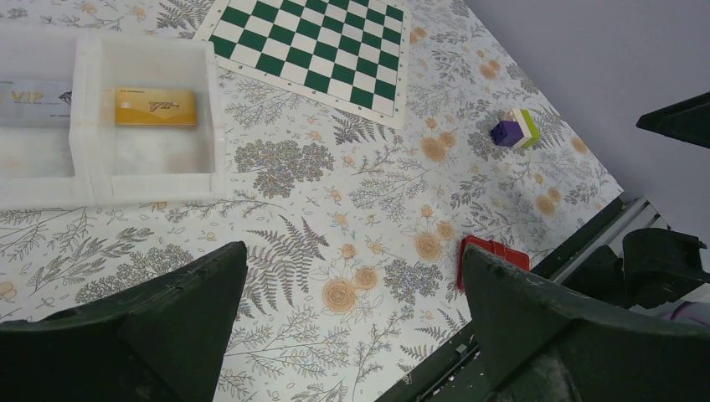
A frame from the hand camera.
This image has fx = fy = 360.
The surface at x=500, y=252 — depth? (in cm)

About 49.7 centimetres

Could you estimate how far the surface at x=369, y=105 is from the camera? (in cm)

About 57.3 centimetres

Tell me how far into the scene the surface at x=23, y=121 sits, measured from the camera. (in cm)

About 37.2 centimetres

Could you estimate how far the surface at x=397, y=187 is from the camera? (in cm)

About 51.7 centimetres

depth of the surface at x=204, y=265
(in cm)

About 11.3 centimetres

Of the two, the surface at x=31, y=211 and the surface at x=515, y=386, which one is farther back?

The surface at x=31, y=211

